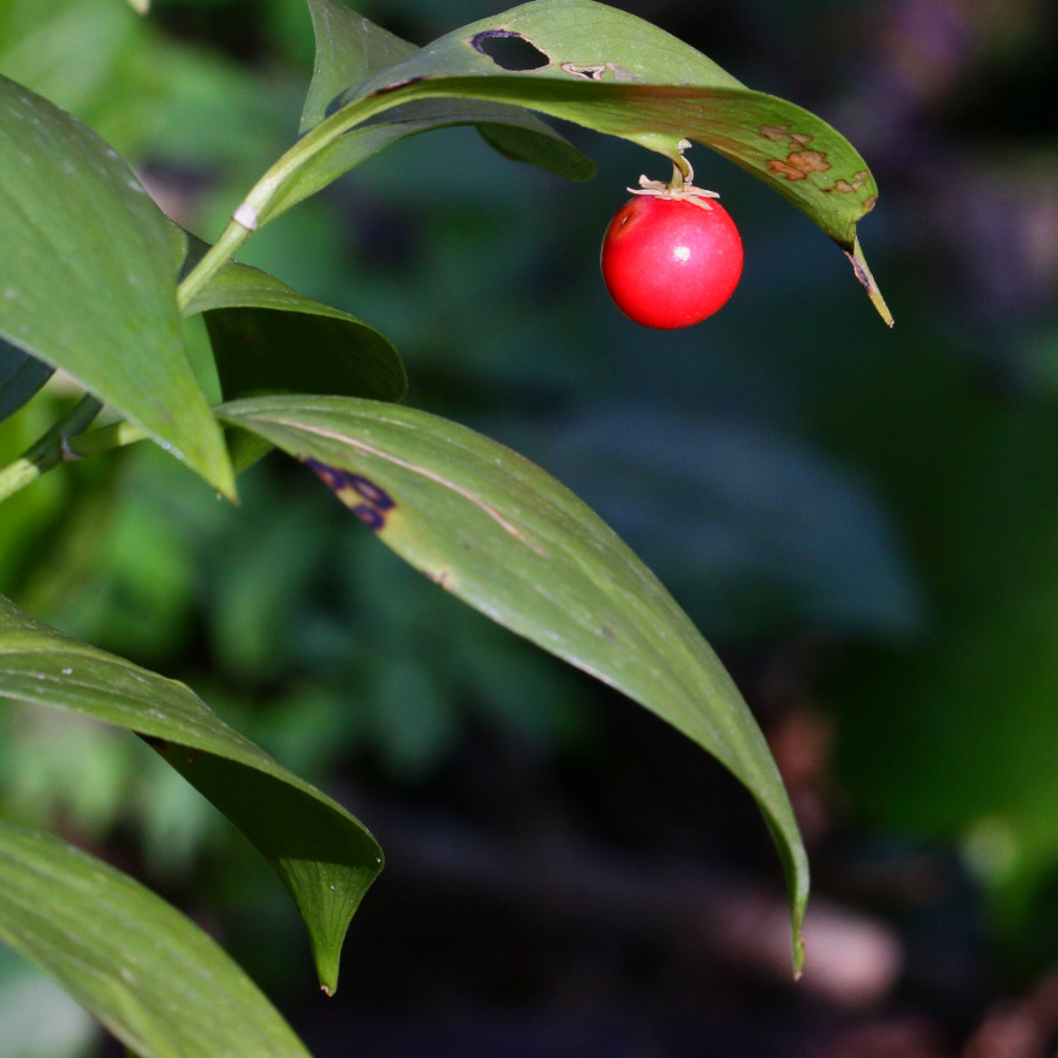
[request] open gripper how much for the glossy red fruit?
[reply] 0.011 m
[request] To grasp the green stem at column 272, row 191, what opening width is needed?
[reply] 0.003 m
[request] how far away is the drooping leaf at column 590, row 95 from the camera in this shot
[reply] 0.162 m
